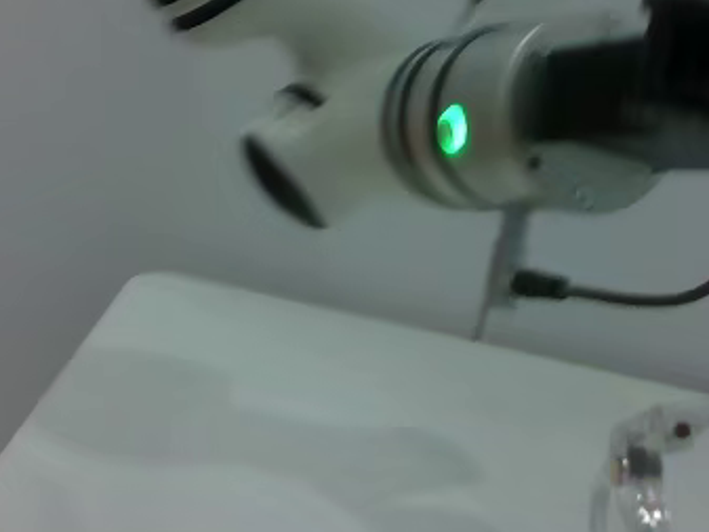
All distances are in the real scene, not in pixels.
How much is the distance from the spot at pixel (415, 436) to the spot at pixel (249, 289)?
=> 20.6 cm
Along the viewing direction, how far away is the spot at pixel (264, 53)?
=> 75.4 cm
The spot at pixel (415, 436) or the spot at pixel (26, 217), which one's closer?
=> The spot at pixel (415, 436)
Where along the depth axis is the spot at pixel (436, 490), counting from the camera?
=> 58.5 cm
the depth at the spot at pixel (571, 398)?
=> 74.2 cm
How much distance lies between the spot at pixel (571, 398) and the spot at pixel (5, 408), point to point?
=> 37.0 cm
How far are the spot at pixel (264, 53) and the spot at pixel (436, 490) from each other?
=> 29.9 cm
